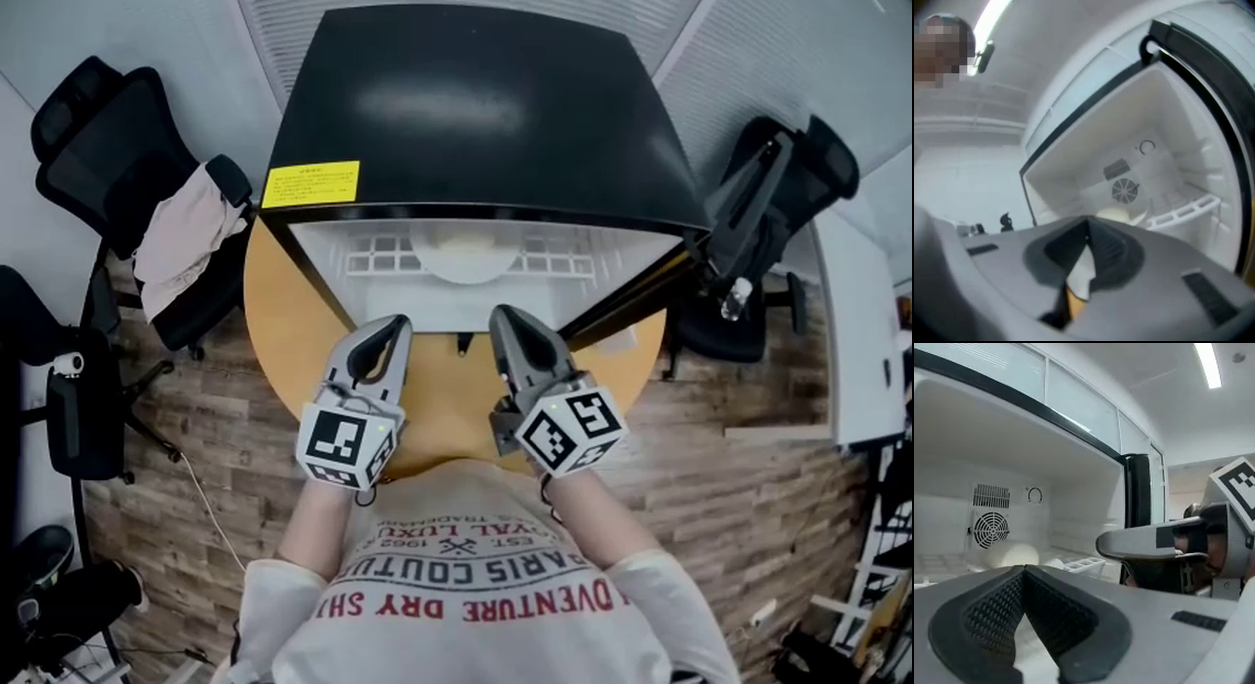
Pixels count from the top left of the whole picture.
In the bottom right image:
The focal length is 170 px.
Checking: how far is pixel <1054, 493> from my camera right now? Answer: 0.44 m
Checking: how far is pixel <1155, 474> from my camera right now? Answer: 2.91 m
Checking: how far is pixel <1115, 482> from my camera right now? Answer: 0.35 m
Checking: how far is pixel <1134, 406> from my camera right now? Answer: 2.29 m
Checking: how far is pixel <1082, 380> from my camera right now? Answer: 1.33 m
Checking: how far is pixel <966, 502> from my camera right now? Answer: 0.26 m
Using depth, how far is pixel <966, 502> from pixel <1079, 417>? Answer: 1.30 m
